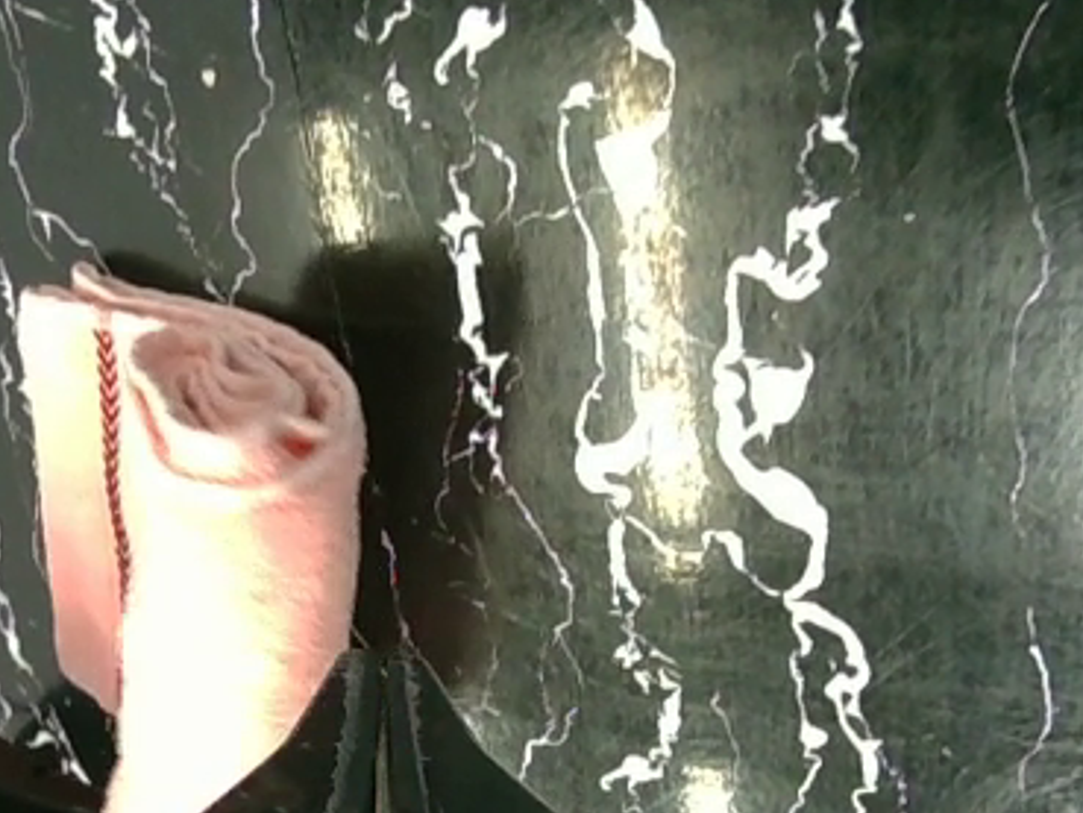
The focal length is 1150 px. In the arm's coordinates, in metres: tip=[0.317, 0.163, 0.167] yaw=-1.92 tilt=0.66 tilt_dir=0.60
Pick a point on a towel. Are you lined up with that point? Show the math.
Towel: at (195, 424)
Where the gripper would land if lowered vertically: (749, 336)
Error right in the image ≈ -0.121 m
Error up in the image ≈ -0.028 m
Image right, in the arm's axes = (cos(yaw), sin(yaw)) = (cos(-1.92), sin(-1.92)) = (-0.342, -0.940)
Image up, in the arm's axes = (-sin(yaw), cos(yaw)) = (0.940, -0.342)
Move = error right × image right + error up × image up = -0.121 × (-0.342, -0.940) + (-0.028) × (0.940, -0.342) = (0.015, 0.123) m
Target = tip + move = (0.317, 0.163) + (0.015, 0.123) = (0.332, 0.286) m
Length of the move = √(0.015² + 0.123²) = 0.124 m
Lined up (within 0.02 m)? 0.124 ≥ 0.02, so no
